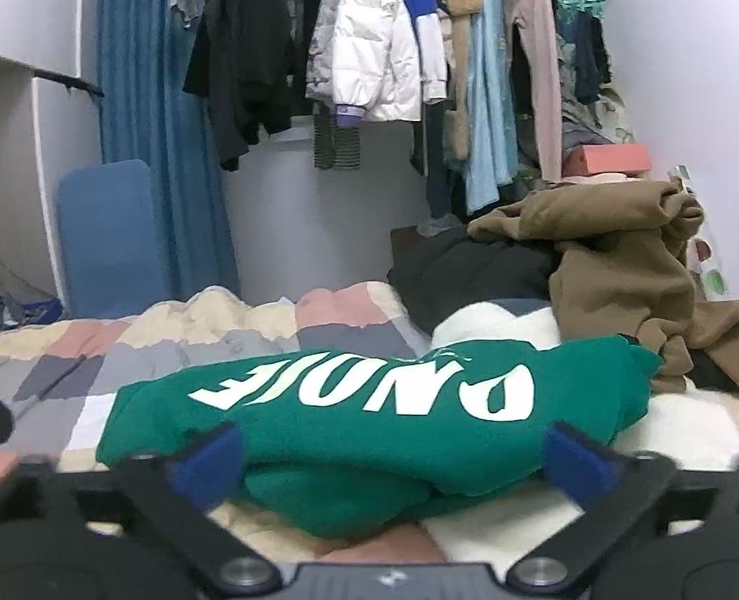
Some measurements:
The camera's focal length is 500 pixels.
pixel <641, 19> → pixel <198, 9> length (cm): 199.6
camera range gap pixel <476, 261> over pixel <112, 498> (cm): 69.1
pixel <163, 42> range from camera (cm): 206.9
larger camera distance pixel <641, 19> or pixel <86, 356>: pixel <641, 19>
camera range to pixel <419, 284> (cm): 83.1
